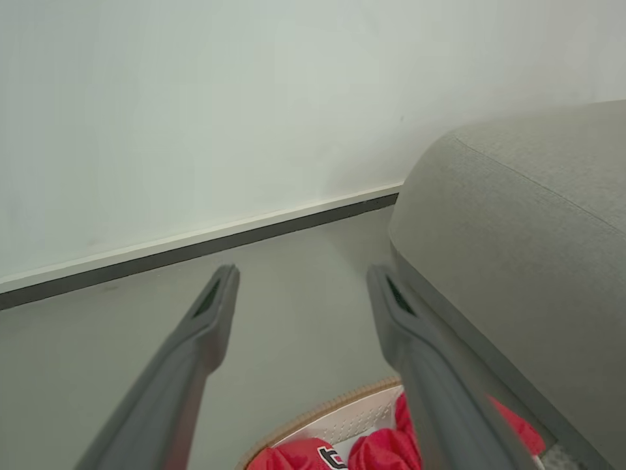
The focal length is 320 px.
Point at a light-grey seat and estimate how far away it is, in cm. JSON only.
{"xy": [551, 220], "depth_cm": 36.9}
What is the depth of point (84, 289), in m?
0.61
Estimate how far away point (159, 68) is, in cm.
44.9
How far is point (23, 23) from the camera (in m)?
0.35
